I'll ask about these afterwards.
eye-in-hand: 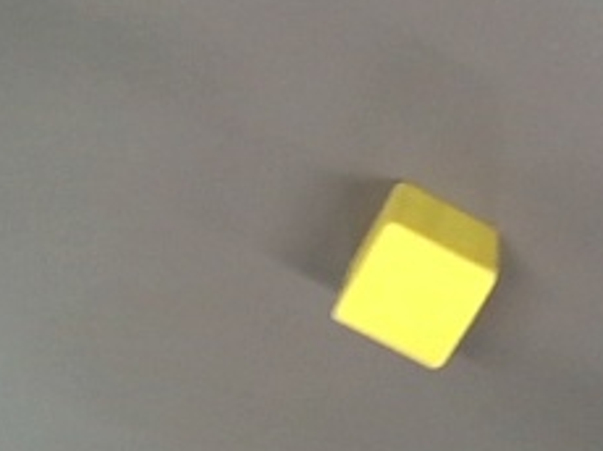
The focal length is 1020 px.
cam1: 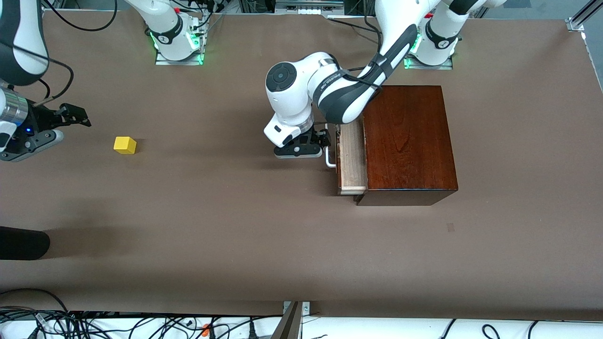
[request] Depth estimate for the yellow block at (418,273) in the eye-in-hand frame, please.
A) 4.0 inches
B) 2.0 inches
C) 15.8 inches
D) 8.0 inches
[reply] C
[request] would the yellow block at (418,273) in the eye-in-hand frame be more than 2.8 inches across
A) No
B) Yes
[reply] A
